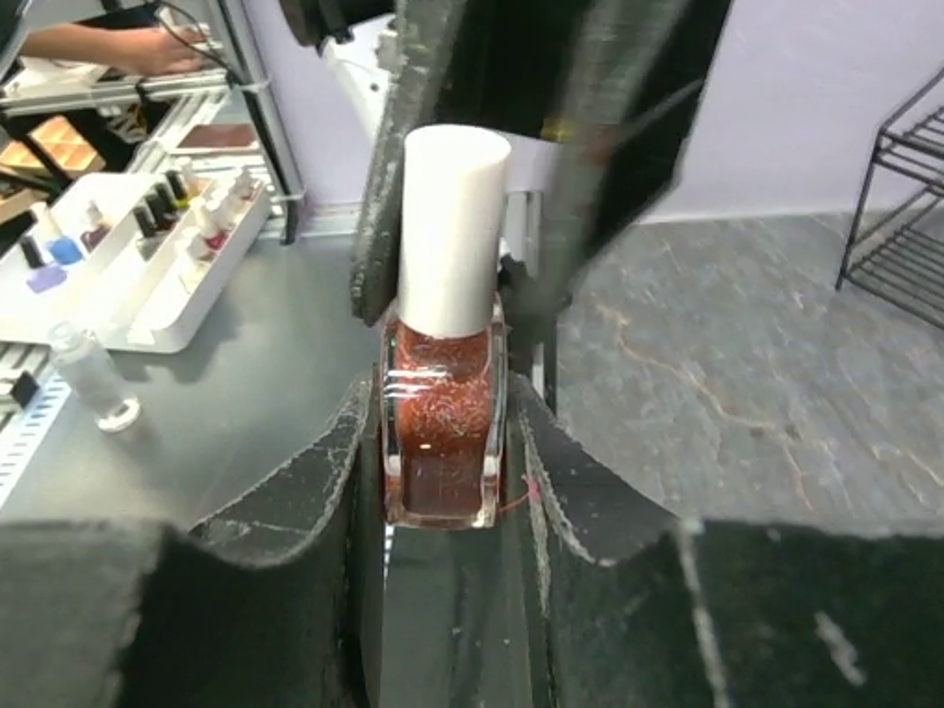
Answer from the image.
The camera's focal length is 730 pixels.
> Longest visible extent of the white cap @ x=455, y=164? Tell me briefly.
About 32 mm, I think.
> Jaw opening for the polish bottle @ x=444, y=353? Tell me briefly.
roughly 19 mm
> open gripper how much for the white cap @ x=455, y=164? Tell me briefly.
I'd estimate 15 mm.
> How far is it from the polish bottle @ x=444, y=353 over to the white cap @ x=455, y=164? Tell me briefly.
About 31 mm, straight-line.
